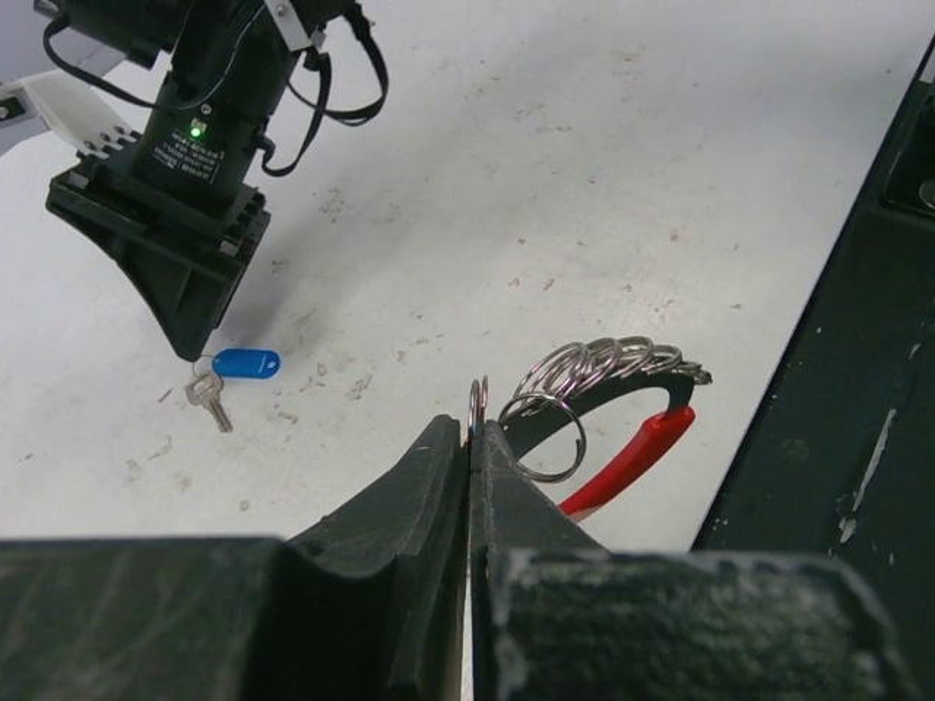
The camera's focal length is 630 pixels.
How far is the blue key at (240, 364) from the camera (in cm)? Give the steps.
Actual span ≈ 4.9 cm
Edges: (212, 364), (279, 364)
Apparent span = 279 - 212 = 67 px
Distance from the camera = focal length × actual span / apparent span = 630 × 4.9 / 67 = 46.1 cm
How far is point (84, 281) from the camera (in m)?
0.501
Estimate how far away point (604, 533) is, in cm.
35.1
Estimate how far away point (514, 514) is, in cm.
8.7
